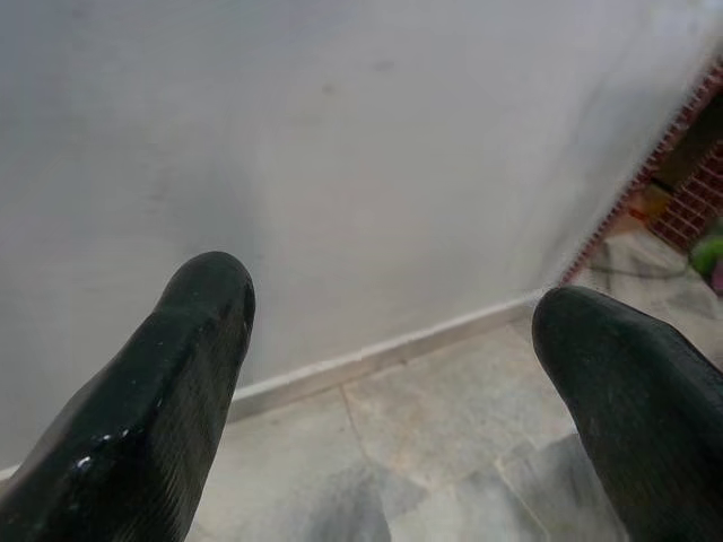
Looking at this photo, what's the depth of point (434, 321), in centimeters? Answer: about 104.2 centimeters
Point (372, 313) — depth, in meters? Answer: about 0.884 meters
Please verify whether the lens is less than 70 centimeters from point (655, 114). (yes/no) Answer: no
